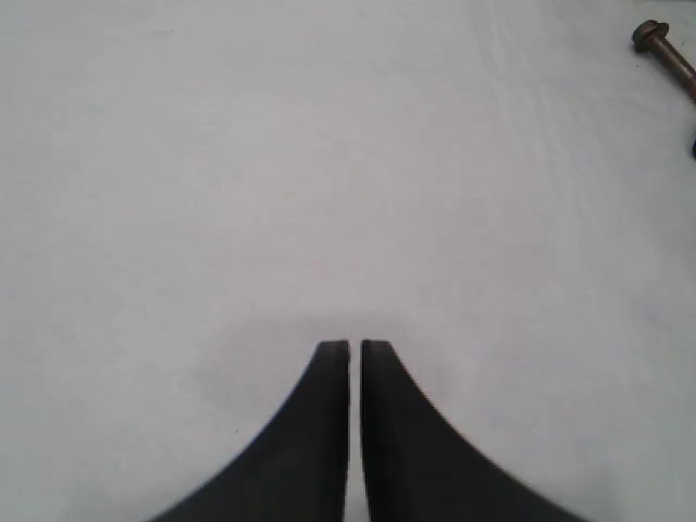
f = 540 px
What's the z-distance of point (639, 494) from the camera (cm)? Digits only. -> 17.3
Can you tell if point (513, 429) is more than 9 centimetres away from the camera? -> yes
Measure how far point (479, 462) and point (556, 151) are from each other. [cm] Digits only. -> 21.8
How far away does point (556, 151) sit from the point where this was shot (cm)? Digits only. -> 26.0
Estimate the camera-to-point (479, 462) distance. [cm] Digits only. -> 7.2
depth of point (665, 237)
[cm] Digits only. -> 23.5
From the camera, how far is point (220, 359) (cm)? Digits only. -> 18.7
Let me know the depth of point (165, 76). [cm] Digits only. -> 26.8
